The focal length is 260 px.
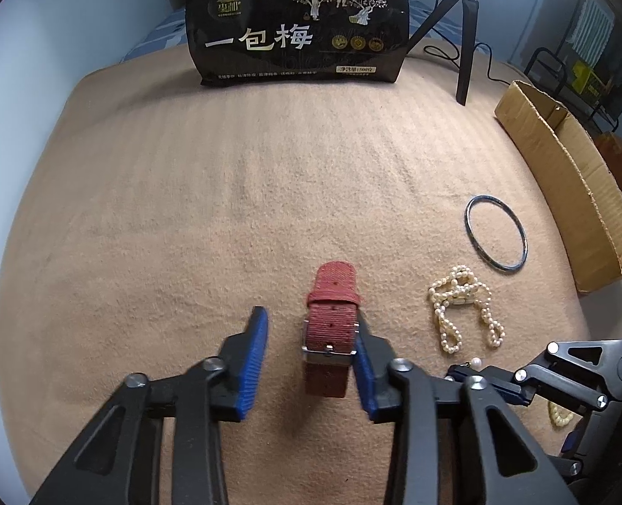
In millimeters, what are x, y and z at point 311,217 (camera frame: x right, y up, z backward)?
(0, 23, -171)

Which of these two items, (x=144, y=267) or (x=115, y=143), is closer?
(x=144, y=267)

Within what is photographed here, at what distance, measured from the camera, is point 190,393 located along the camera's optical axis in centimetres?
6.2

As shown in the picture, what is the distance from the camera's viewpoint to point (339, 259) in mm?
161

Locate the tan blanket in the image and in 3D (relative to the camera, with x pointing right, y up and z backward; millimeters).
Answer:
[261, 202], at (-34, 34, -174)

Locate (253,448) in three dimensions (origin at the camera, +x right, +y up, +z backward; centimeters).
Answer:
(-3.2, -11.1, -11.4)

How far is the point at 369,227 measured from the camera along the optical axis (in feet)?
0.559

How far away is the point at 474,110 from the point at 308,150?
242 mm

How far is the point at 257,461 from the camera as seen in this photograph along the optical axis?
0.111 metres

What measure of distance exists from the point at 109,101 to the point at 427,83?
1.428 feet

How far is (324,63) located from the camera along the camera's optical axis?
0.224 metres

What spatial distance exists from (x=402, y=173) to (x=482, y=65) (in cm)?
44.1

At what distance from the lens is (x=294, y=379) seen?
0.132 meters

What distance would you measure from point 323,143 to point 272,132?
1.74 inches

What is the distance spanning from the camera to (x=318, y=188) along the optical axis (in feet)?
0.594

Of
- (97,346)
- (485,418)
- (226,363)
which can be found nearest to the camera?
(485,418)

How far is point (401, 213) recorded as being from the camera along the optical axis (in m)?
0.176

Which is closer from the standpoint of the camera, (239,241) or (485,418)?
(485,418)
